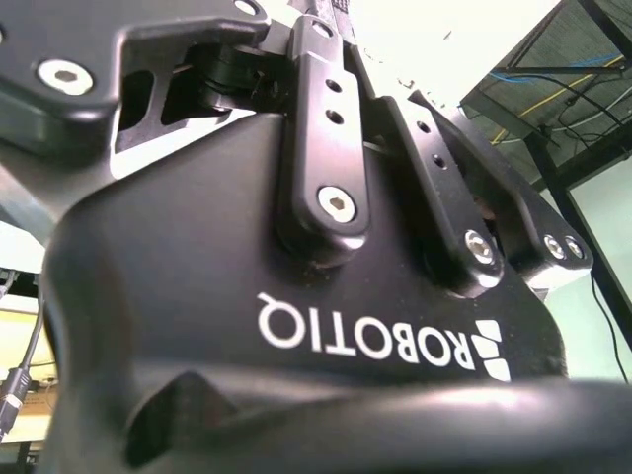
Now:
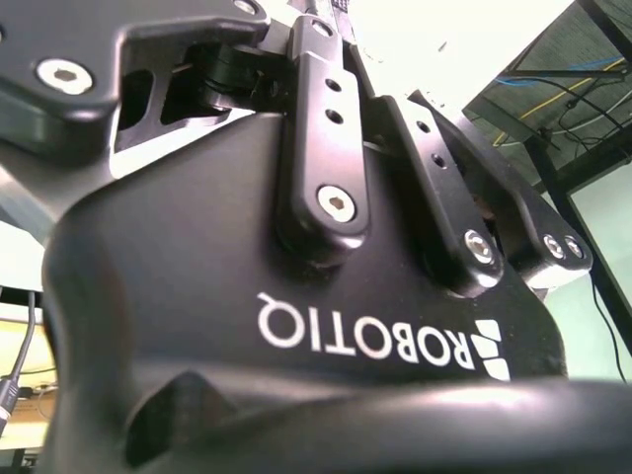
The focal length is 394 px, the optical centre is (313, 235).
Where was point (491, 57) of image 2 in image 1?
[491, 46]
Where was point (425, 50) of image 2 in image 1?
[430, 40]
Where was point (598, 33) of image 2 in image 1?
[597, 30]
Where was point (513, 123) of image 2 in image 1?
[514, 120]
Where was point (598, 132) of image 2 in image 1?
[598, 129]
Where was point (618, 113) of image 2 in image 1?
[617, 110]
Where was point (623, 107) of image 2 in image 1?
[622, 104]
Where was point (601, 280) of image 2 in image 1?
[602, 277]
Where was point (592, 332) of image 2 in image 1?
[591, 326]
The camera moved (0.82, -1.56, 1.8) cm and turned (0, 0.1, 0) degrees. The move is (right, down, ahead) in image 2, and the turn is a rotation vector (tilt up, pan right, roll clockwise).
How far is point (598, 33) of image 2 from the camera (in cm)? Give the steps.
Same point in image 1: (597, 30)
Lens distortion: small
Corrected for the turn = (597, 30) rotated by (0, -0.1, 0) degrees = (596, 30)
Disparity in y = 30 - 33 = -3 px, too small to triangulate
Depth by eye: about 101.6 cm
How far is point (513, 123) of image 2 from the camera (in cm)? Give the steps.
Same point in image 1: (514, 120)
Lens distortion: small
Corrected for the turn = (514, 120) rotated by (0, -0.1, 0) degrees = (513, 120)
Disparity in y = 120 - 123 = -3 px, too small to triangulate
Depth by eye: about 127.5 cm
